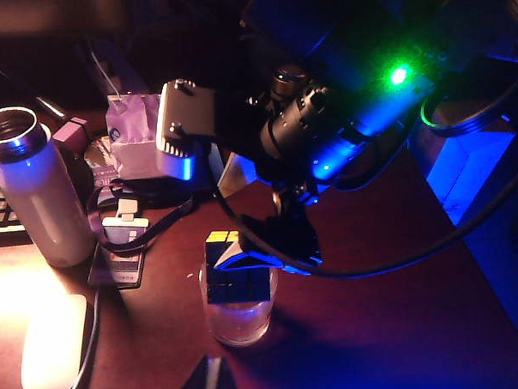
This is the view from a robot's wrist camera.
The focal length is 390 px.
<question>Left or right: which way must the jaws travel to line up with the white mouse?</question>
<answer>left</answer>
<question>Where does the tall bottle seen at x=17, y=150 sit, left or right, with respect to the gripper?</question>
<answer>left</answer>
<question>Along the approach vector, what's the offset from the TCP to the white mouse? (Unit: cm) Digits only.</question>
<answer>21.9</answer>
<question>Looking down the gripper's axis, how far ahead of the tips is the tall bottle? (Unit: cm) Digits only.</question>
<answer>27.4</answer>
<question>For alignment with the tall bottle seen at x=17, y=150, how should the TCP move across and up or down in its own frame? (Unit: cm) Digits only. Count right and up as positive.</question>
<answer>(-20.8, -5.0)</answer>
